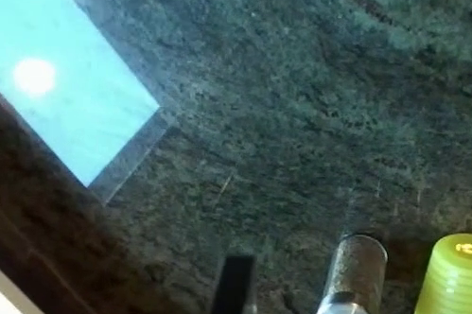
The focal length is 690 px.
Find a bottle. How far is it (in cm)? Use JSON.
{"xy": [355, 286], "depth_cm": 49.5}
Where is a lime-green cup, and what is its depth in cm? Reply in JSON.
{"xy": [463, 304], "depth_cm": 49.6}
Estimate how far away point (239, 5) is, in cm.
47.8
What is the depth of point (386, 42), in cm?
47.2
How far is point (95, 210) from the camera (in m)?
0.59
